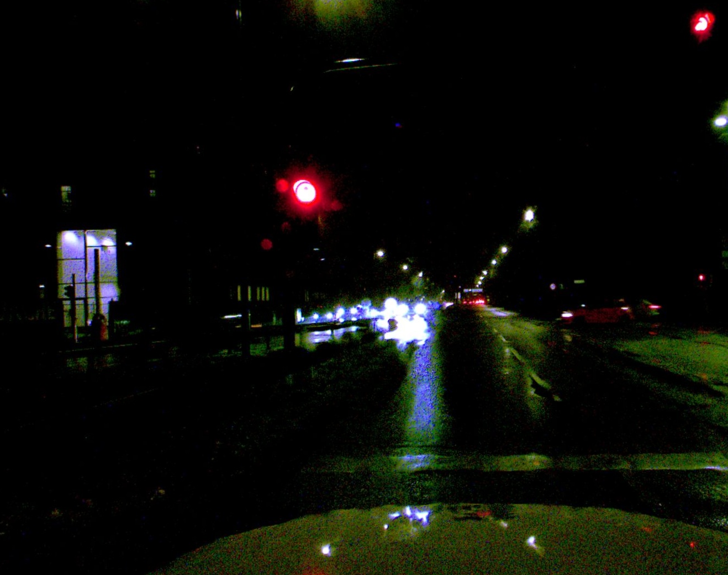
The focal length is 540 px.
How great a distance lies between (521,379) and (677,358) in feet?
17.0

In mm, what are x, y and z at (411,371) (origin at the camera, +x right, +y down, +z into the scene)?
(1119, 1841, 11801)

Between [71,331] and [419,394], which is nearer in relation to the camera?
[419,394]

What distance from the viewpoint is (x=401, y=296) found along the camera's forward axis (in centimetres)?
4229

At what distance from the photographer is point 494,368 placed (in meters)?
11.9

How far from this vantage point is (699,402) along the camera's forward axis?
23.2 feet

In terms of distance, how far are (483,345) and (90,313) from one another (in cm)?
3000

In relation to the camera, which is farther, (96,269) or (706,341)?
(96,269)

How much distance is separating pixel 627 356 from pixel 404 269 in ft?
98.3

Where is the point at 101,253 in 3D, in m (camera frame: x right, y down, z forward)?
(-13.55, -1.74, 31.86)

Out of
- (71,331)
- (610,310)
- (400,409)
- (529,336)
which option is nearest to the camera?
(400,409)

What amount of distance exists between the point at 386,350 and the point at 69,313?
2862cm

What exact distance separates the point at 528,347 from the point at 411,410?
10.2m

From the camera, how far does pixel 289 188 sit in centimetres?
928

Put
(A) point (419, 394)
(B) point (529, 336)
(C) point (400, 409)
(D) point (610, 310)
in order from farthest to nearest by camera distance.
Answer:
1. (D) point (610, 310)
2. (B) point (529, 336)
3. (A) point (419, 394)
4. (C) point (400, 409)

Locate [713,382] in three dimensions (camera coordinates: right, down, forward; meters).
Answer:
(6.26, 1.69, 8.58)

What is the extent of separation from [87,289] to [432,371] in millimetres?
25209

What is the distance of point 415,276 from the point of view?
4211 cm

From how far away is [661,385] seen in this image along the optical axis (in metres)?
8.71

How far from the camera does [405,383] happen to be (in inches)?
404

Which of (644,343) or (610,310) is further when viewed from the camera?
(610,310)

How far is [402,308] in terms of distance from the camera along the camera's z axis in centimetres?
5031

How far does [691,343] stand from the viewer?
15531mm
